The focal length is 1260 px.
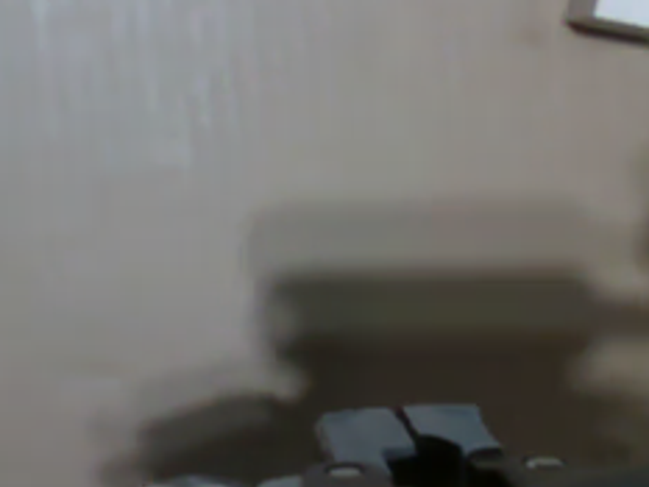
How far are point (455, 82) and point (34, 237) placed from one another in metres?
0.12

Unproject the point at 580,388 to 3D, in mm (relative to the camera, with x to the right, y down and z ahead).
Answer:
(71, 40, 369)

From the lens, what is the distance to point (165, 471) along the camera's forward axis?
354 millimetres

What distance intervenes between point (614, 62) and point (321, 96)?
0.270 feet

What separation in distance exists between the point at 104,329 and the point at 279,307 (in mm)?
49

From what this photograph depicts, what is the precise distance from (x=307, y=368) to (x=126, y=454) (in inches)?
2.20

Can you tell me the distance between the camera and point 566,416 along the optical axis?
14.55 inches

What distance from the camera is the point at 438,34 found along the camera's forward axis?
0.35 meters

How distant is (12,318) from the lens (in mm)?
344

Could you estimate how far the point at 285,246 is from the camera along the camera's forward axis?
35.3 centimetres

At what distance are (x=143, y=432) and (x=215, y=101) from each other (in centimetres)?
9.4

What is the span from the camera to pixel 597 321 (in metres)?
0.37

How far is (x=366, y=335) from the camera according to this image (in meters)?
0.36

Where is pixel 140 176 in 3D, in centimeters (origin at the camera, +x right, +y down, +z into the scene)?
(-5.1, -1.8, 34.5)

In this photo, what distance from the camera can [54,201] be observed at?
1.123 ft

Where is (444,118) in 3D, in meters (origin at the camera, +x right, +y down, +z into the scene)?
(0.033, -0.035, 0.356)

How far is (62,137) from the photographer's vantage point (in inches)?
13.42

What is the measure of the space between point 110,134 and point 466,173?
10.0cm
